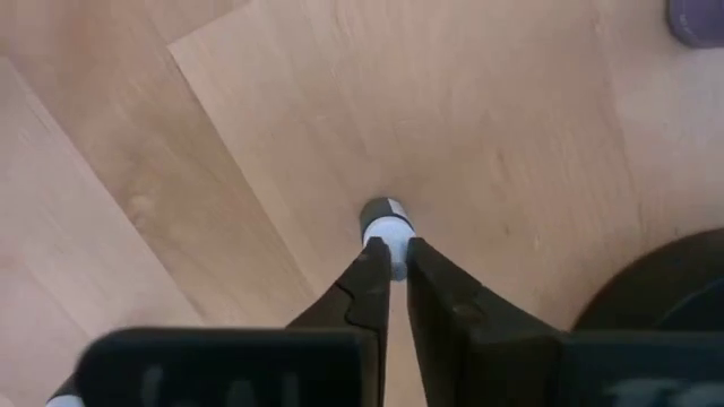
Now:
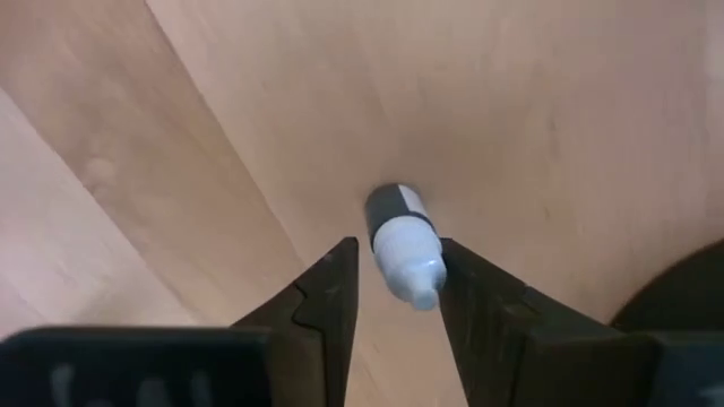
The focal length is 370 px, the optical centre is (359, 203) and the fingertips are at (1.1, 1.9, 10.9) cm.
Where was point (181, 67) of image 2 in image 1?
[209, 122]
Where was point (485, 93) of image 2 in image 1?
[446, 133]
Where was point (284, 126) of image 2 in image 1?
[288, 164]
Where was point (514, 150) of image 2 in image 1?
[472, 177]
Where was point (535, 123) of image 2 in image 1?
[488, 155]
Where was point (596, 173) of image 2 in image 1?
[542, 194]
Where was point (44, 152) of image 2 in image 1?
[98, 192]
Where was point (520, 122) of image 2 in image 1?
[476, 155]
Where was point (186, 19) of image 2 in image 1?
[213, 87]
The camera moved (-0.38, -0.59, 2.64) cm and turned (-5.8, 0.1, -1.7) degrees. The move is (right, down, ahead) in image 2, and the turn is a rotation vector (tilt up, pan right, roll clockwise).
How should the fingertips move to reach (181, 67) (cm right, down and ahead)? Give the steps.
Match in image 1: (209, 122)
Lens distortion: small
With the camera's turn undone = (209, 122) rotated by (5.8, -0.1, 1.7) degrees = (207, 77)
Disparity in x = 207 - 181 = 26 px
Pixels from centre = 207 - 359 = -152 px
Depth = (focal length × move right - pixels from centre × move ahead) / disparity = (370 × (-0.38) - (-152) × 2.64) / 26 = (-140.6 - (-401.28)) / 26 = 260.68 / 26 = 10.0 cm
Right of the camera = (x - centre x) × depth / focal length = (181 - 359) × 10.0 / 370 = -4.8 cm
Down from the camera = (y - centre y) × depth / focal length = (67 - 203) × 10.0 / 370 = -3.7 cm
From the fingertips = (right, down, depth) - fingertips = (-4.8, -3.7, 10.0) - (1.1, 1.9, 10.9) = (-5.9, -5.6, -0.9) cm
Would the fingertips close on that exact spot? no
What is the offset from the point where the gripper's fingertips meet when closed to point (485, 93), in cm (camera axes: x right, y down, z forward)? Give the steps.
Match in image 1: (446, 133)
Lens distortion: small
With the camera's turn undone = (446, 133) rotated by (5.8, -0.1, 1.7) degrees = (450, 96)
Disparity in x = 450 - 485 = -35 px
Pixels from centre = 450 - 359 = 91 px
Depth = (focal length × move right - pixels from centre × move ahead) / disparity = (370 × (-0.38) - 91 × 2.64) / (-35) = (-140.6 - 240.24) / (-35) = -380.84 / (-35) = 10.9 cm
Right of the camera = (x - centre x) × depth / focal length = (485 - 359) × 10.9 / 370 = 3.7 cm
Down from the camera = (y - centre y) × depth / focal length = (93 - 203) × 10.9 / 370 = -3.2 cm
From the fingertips = (right, down, depth) - fingertips = (3.7, -3.2, 10.9) - (1.1, 1.9, 10.9) = (2.6, -5.1, 0.0) cm
Would the fingertips close on that exact spot? no
